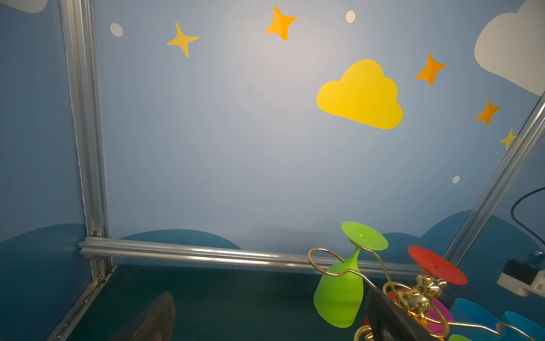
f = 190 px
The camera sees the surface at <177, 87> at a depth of 407 mm.
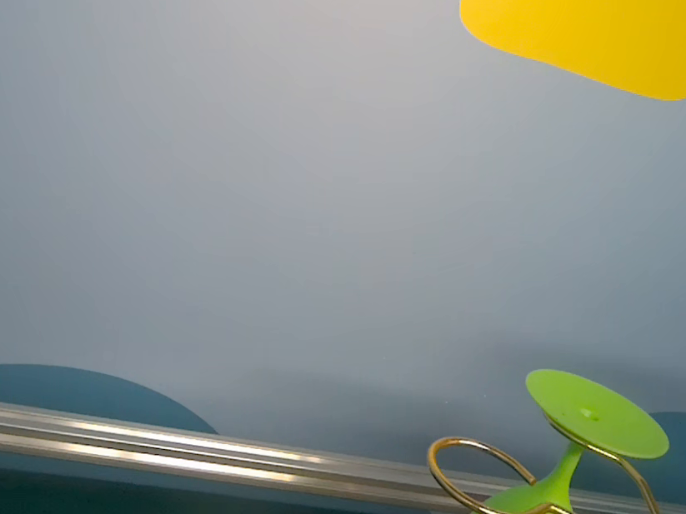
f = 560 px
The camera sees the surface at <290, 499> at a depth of 608 mm.
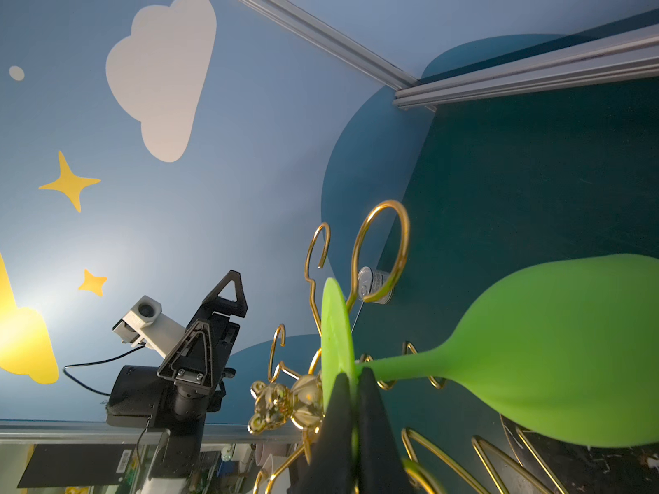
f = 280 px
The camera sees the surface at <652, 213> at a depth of 251 mm.
